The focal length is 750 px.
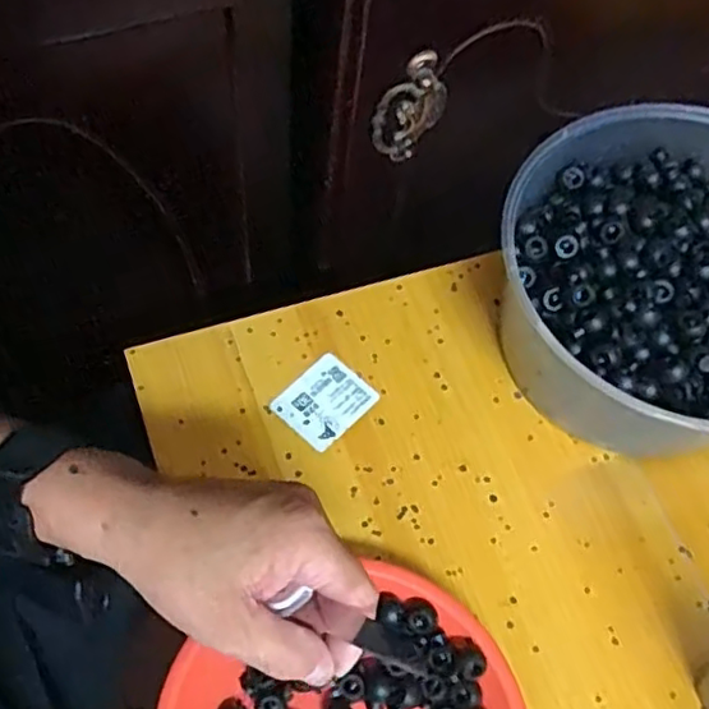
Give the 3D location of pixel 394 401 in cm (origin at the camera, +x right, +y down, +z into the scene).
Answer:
(2.5, 3.4, 51.1)

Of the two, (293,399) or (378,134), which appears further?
(378,134)

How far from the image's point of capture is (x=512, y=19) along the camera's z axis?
1.749 feet

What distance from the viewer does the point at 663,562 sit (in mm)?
471

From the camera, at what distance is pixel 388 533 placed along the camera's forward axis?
46.6 cm

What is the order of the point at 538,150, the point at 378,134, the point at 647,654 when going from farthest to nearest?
1. the point at 378,134
2. the point at 538,150
3. the point at 647,654

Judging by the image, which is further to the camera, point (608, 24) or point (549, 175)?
point (608, 24)

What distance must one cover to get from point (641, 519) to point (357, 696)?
0.21 metres

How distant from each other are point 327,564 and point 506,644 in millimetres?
175

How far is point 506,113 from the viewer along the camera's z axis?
643 millimetres

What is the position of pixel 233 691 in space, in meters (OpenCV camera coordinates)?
(-0.069, 0.193, 0.405)

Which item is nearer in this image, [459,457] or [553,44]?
[459,457]

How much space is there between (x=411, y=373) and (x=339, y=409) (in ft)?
0.19

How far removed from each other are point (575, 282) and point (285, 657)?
0.937ft

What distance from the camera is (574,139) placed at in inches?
19.94

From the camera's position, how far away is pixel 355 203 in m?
0.68

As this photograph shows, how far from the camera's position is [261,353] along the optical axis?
20.50 inches

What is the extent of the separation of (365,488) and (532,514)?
10.7 cm

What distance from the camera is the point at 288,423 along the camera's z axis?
1.631 feet

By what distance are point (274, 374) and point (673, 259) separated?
259 millimetres

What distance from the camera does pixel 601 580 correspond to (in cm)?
46.2

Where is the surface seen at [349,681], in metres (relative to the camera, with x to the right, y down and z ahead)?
(-0.003, 0.185, 0.406)

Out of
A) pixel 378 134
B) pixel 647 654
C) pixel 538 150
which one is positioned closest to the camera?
pixel 647 654
